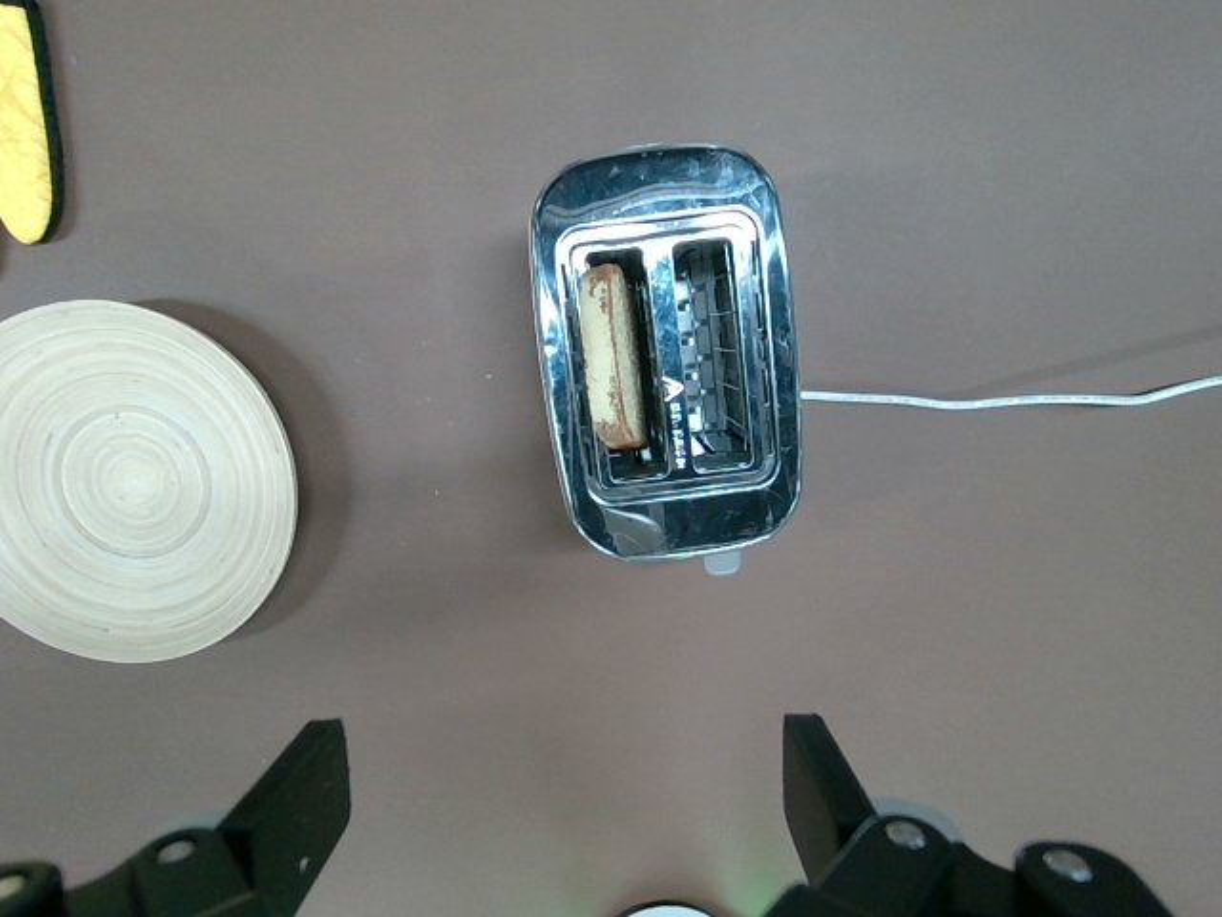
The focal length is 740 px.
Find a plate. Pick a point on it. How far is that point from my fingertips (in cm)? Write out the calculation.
Where the fingertips would meet: at (566, 730), depth ≈ 16.4 cm
Plate: at (149, 478), depth ≈ 62.6 cm
Forward = object depth - fingertip depth = 62.6 - 16.4 = 46.2 cm
Right of the fingertips ≈ -38.7 cm
Down from the fingertips ≈ -4.5 cm
Distance = sqrt(forward^2 + right^2 + down^2) = sqrt(46.2^2 + (-38.7)^2 + (-4.5)^2) = 60.4 cm
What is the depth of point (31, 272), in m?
0.61
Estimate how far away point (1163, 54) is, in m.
0.59
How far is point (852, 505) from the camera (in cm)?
64.8
